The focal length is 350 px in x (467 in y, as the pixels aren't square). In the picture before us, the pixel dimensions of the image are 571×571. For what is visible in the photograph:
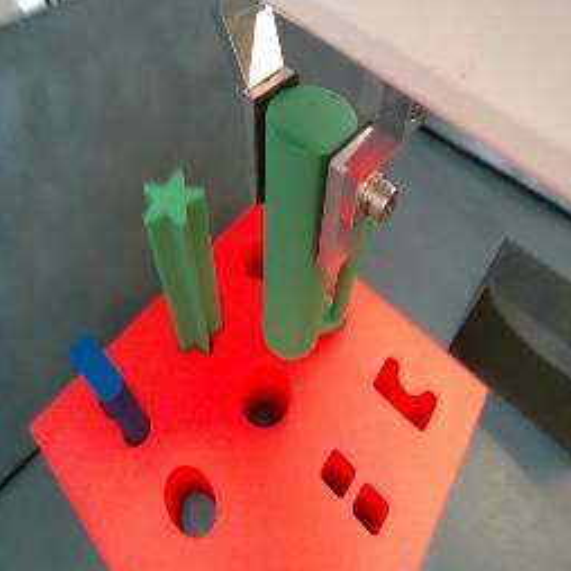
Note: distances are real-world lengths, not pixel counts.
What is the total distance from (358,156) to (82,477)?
22.2cm

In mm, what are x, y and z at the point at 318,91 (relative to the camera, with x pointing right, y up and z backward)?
(12, 56, -135)

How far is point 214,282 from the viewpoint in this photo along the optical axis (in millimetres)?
240

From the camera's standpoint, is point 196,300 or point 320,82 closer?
point 196,300

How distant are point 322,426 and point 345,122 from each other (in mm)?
163

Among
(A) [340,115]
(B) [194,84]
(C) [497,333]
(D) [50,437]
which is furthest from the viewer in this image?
(B) [194,84]

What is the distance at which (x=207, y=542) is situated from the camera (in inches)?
8.05

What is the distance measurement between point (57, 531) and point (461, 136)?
0.534 m

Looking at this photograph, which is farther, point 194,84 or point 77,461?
point 194,84

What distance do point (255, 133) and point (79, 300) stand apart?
0.731ft

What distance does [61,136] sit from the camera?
274 millimetres

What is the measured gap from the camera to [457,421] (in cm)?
24.7

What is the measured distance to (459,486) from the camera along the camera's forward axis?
10.85 inches

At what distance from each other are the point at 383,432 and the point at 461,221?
260mm

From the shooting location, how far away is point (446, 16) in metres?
0.063

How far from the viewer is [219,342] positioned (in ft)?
0.879

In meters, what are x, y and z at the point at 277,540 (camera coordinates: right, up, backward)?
(-0.005, -0.114, -0.207)

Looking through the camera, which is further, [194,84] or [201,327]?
[194,84]

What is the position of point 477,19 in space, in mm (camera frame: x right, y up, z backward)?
(33, 35, -61)

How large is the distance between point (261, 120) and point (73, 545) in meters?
0.258

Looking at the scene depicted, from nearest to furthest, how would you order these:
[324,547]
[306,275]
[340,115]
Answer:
[340,115]
[306,275]
[324,547]

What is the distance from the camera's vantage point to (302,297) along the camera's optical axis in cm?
16.0

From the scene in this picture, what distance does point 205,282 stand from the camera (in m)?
0.233
